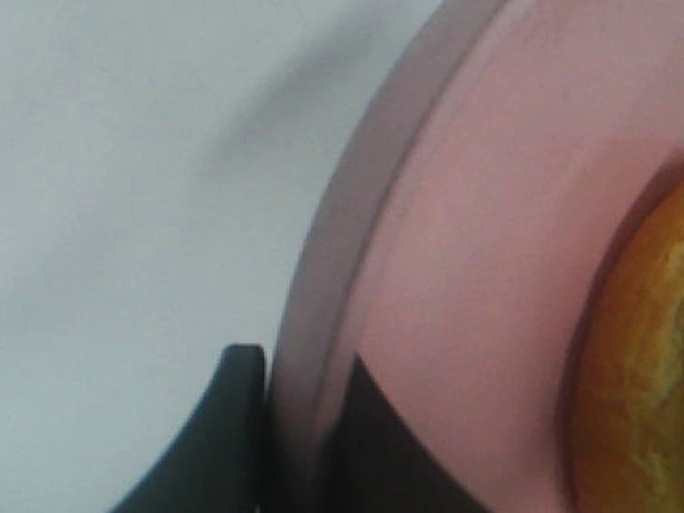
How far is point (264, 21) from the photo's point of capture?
0.252 metres

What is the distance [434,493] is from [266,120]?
0.194 m

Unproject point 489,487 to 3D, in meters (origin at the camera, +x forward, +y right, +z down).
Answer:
(0.147, 0.026, 0.041)

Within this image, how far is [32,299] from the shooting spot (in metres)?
0.226

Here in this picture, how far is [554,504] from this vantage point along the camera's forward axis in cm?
15.5

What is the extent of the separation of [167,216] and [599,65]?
150 mm

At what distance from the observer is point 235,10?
0.245m

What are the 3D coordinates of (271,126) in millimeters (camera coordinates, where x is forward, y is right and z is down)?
(261, -24, -44)

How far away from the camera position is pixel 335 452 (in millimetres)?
90

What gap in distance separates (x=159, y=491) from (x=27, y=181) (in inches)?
6.45

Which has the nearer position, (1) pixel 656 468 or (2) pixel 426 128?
(2) pixel 426 128

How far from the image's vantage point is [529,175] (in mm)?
135

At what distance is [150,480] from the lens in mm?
80

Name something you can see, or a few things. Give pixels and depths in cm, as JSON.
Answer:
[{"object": "burger", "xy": [676, 398], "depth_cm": 14.1}, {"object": "pink plate", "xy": [486, 211], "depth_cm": 13.2}]

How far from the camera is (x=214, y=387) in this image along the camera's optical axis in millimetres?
101

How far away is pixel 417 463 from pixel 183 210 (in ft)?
0.576

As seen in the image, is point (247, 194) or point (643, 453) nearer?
point (643, 453)

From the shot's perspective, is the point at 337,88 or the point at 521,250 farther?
the point at 337,88
